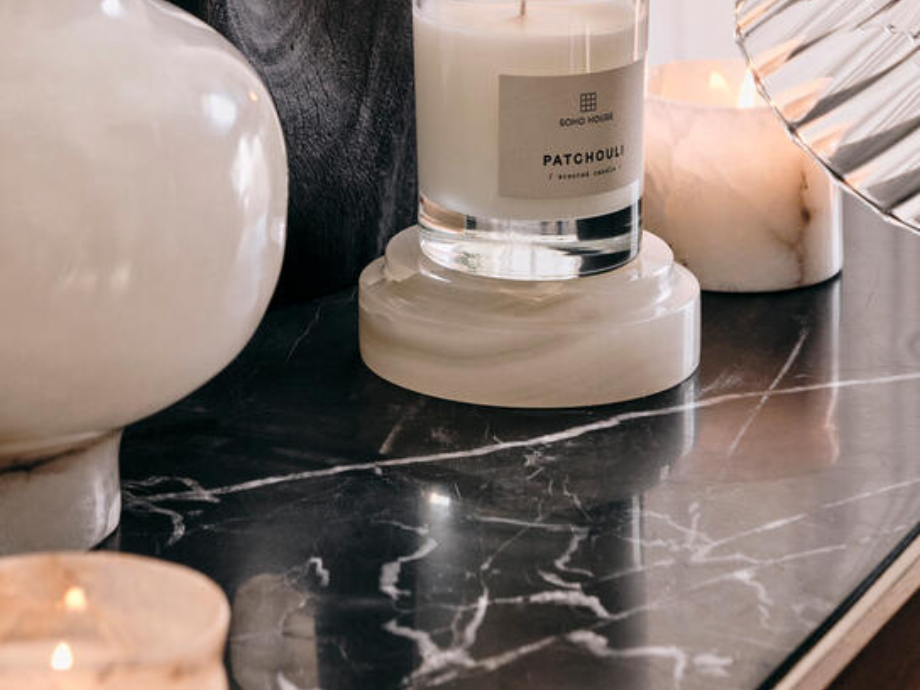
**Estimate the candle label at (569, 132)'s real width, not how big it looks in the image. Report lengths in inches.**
Around 2.1in, I'd say.

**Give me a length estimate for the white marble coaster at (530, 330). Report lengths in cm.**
12.1cm, roughly.

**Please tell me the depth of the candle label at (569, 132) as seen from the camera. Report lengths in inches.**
Approximately 42.1in.

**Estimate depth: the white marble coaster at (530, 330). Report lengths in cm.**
It's roughly 108.2cm from the lens.

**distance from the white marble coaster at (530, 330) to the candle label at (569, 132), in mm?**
72mm

